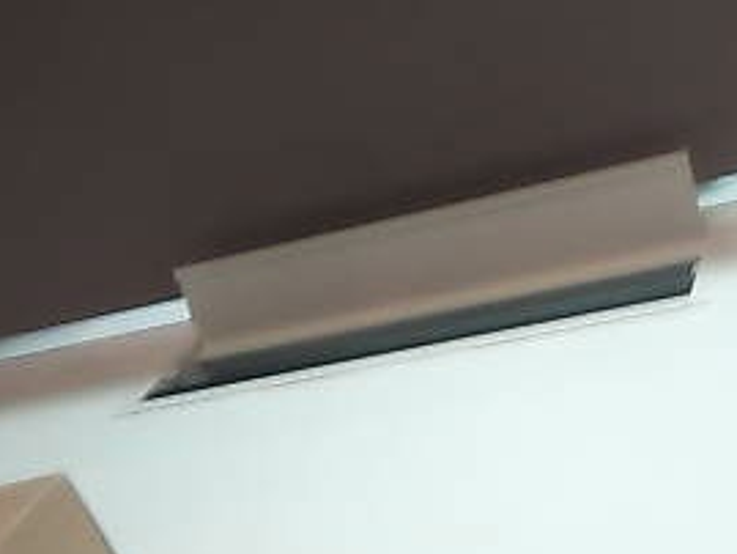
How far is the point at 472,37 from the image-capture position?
0.797 m

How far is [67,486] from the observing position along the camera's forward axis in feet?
1.898

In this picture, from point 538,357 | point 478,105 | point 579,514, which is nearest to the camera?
point 579,514

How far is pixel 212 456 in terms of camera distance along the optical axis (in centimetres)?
71.3

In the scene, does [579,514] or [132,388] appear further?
[132,388]

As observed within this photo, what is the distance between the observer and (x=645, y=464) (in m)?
0.528

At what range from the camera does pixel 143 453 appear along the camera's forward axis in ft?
2.479

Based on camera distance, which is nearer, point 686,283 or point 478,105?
point 686,283

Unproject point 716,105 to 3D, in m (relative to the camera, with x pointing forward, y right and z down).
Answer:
(0.770, 0.216, -0.108)

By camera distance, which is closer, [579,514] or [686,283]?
[579,514]

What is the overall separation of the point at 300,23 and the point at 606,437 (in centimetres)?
38.2

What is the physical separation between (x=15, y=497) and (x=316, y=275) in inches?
13.09

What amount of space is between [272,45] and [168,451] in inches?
10.72

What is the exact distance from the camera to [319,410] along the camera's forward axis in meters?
0.724

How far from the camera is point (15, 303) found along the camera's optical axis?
1001 millimetres

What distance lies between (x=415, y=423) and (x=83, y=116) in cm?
37.6

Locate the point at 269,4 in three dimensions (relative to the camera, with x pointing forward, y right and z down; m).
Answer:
(0.829, -0.059, -0.170)

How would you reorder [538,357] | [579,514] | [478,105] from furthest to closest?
[478,105] > [538,357] > [579,514]

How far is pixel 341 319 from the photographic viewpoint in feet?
2.831

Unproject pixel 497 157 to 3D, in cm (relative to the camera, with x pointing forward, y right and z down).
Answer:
(82.9, 8.5, -7.9)

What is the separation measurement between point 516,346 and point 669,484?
208mm

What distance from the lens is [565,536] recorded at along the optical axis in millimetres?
499

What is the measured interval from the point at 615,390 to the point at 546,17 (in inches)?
10.75
